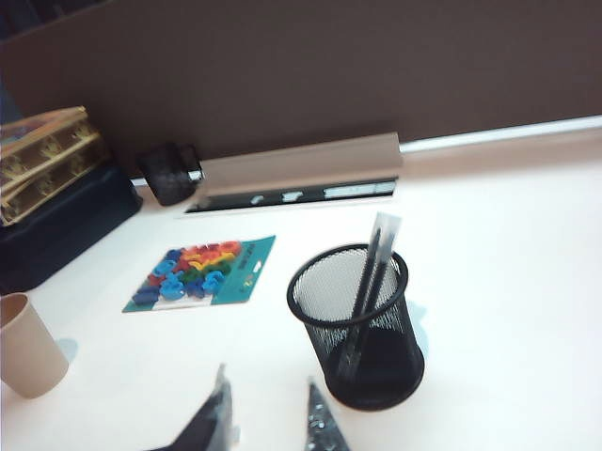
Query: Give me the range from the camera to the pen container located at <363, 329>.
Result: About 11in from the camera.
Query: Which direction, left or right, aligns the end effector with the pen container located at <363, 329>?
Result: The answer is right.
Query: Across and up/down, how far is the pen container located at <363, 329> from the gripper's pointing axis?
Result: You'd move 2in to the right and 5in down.
